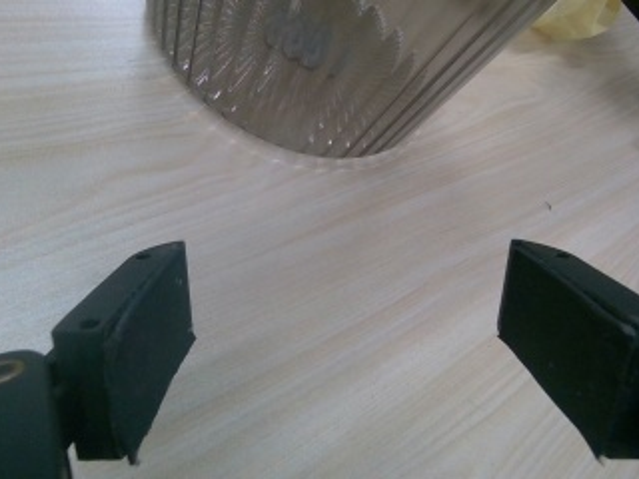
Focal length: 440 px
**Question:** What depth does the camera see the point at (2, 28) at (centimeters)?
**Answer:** 17.9 centimeters

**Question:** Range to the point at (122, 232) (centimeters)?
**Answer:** 16.4 centimeters

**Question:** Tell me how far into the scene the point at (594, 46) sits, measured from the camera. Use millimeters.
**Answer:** 446 millimeters

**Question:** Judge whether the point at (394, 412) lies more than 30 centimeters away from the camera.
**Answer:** No

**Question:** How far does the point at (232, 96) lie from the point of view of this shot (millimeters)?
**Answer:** 191 millimeters

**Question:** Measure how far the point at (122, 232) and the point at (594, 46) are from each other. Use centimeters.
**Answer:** 49.2 centimeters

